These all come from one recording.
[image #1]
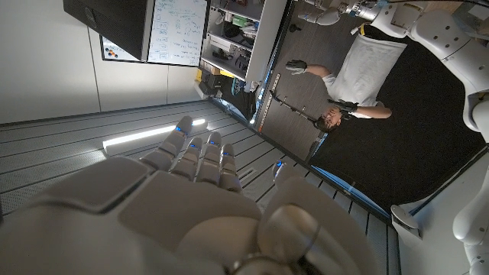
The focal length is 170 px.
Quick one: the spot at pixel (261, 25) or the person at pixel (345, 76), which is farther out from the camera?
the spot at pixel (261, 25)

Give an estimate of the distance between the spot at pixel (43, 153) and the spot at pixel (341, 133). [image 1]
about 3.01 m

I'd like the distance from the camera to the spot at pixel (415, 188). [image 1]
about 1.77 m

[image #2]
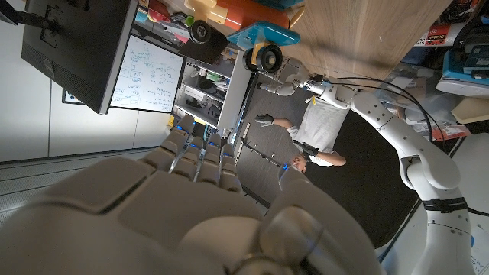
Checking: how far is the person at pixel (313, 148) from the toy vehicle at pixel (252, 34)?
about 1.39 m

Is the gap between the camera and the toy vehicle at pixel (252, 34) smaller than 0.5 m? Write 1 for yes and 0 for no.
1

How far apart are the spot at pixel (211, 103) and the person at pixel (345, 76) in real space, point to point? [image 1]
about 2.26 m

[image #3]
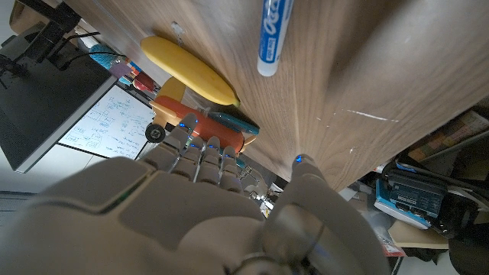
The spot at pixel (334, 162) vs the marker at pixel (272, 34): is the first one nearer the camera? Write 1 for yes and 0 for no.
0

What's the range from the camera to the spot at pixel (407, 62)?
about 0.09 m

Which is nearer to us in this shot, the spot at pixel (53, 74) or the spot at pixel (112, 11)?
the spot at pixel (112, 11)

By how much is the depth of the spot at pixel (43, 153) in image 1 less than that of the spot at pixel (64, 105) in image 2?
0.28 m

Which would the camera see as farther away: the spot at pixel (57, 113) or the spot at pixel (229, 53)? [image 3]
the spot at pixel (57, 113)

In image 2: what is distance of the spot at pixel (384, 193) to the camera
about 1.79 m

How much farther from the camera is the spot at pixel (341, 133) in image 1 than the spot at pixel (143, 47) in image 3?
1.81 m

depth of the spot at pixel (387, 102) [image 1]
about 1.72 m

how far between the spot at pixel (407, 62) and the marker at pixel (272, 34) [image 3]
about 0.08 m

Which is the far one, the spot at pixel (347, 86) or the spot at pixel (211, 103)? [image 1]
the spot at pixel (211, 103)

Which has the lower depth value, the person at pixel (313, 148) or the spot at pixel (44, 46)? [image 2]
the spot at pixel (44, 46)

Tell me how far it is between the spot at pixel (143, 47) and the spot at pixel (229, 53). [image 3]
about 0.16 m

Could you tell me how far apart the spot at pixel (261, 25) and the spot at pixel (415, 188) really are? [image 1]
about 2.28 m

